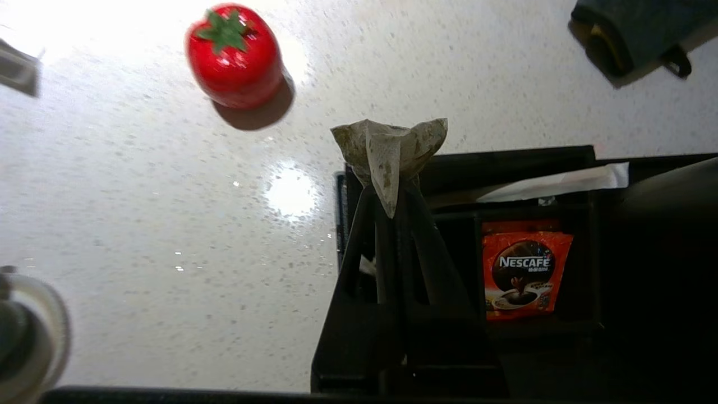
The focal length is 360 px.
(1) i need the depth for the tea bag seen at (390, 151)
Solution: Relative to the camera, the tea bag seen at (390, 151) sits at a depth of 119 millimetres.
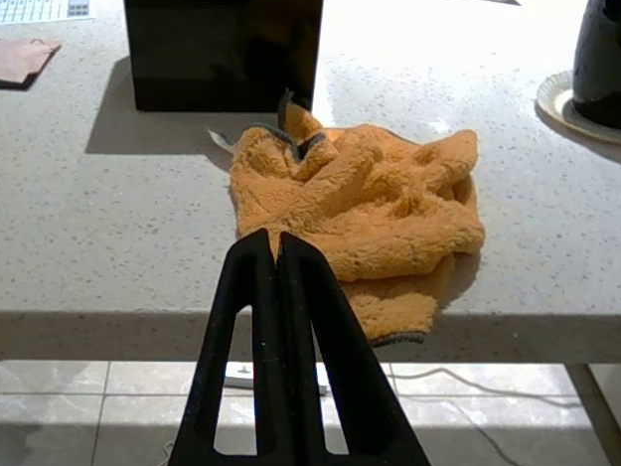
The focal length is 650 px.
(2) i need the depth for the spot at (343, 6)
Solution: Relative to the camera, the spot at (343, 6) sits at a depth of 668 millimetres.
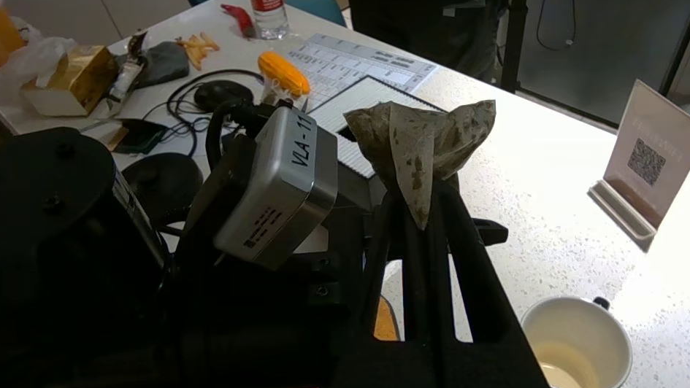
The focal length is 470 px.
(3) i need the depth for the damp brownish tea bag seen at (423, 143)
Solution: Relative to the camera, the damp brownish tea bag seen at (423, 143) sits at a depth of 112 millimetres.
